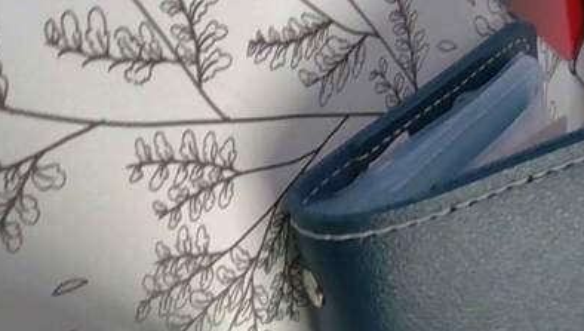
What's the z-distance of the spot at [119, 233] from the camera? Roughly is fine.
That's 8 centimeters.
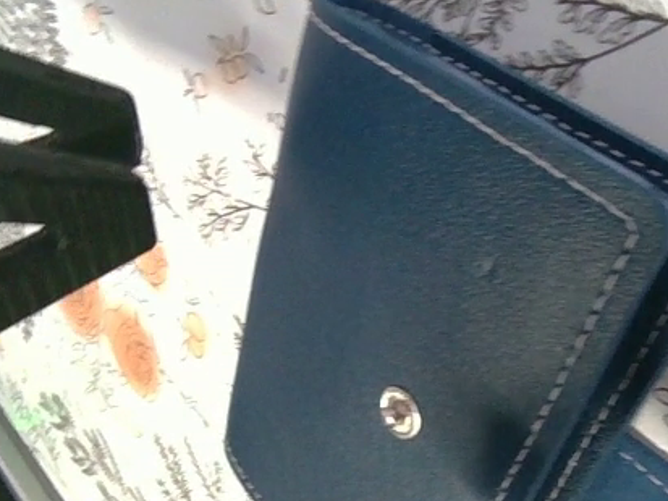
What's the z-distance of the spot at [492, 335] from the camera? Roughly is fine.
That's 9 centimeters.
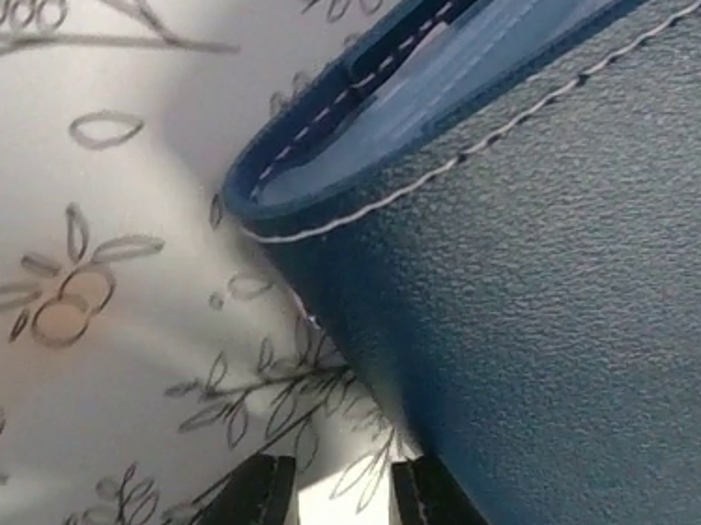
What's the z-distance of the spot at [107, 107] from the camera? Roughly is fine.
That's 7 centimeters.
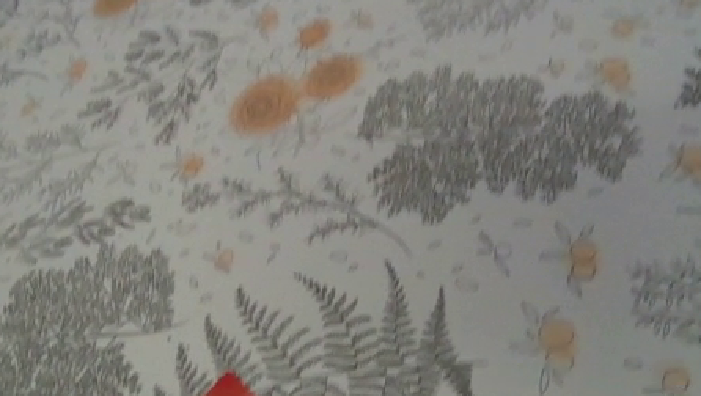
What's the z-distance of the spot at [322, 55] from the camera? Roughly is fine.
That's 38 centimeters.
